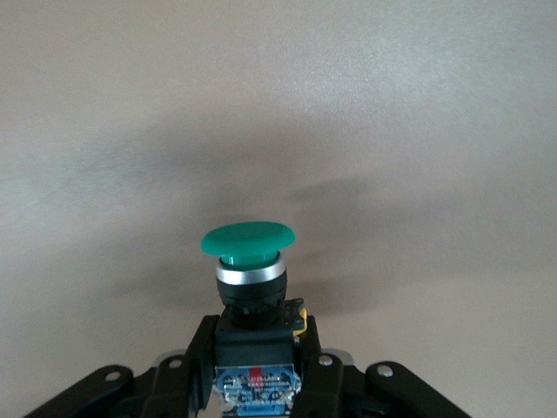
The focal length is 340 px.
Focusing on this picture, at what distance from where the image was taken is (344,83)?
170mm

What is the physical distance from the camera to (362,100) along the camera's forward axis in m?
0.172

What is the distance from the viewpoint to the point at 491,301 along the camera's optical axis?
0.195 metres

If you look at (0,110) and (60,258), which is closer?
(0,110)

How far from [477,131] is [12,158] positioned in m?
0.263

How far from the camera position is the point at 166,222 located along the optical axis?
0.201 m

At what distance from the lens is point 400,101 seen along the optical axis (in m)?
0.170

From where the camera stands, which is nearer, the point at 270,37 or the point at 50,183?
the point at 270,37

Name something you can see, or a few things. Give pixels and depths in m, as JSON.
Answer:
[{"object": "button", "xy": [247, 241], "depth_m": 0.137}]

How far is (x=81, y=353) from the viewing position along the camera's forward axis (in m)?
0.235

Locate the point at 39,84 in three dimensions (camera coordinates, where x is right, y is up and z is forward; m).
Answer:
(-0.134, 0.070, 0.186)

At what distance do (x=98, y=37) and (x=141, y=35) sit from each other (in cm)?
2.4

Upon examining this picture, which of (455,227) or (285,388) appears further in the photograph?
(455,227)

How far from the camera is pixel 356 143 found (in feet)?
0.584

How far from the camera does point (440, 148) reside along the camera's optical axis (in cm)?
17.4

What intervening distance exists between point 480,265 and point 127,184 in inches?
8.22

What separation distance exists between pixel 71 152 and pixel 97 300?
97mm

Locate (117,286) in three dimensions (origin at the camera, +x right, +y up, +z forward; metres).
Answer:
(-0.106, -0.050, 0.217)
